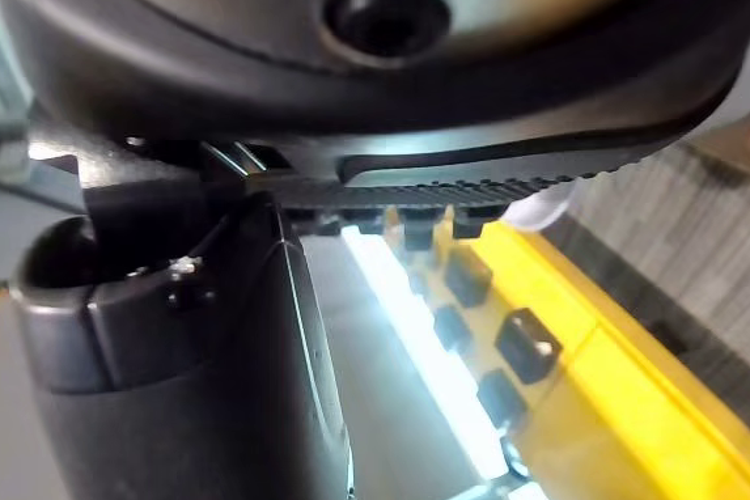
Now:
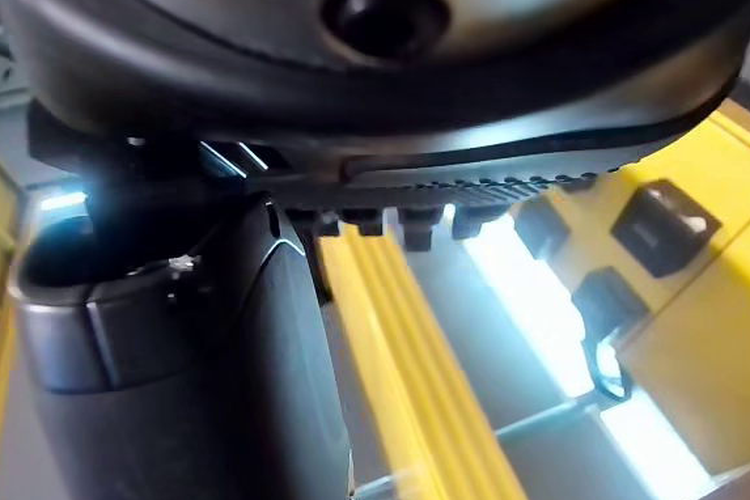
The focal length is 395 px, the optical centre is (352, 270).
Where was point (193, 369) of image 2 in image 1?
on the gripper
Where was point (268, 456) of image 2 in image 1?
on the gripper
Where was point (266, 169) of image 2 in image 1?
on the gripper
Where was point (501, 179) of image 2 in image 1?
on the gripper
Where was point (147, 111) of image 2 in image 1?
on the gripper
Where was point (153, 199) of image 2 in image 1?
on the gripper
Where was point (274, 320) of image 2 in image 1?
on the gripper
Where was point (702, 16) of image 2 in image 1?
on the gripper
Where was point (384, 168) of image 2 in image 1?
on the gripper
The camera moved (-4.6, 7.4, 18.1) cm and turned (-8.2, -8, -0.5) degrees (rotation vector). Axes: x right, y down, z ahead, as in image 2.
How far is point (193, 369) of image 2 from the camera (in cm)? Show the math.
In image 1: it moves with the camera, so can't triangulate
Estimated depth ≈ 5.2 cm
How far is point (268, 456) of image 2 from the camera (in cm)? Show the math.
In image 1: it moves with the camera, so can't triangulate
Estimated depth ≈ 6.2 cm
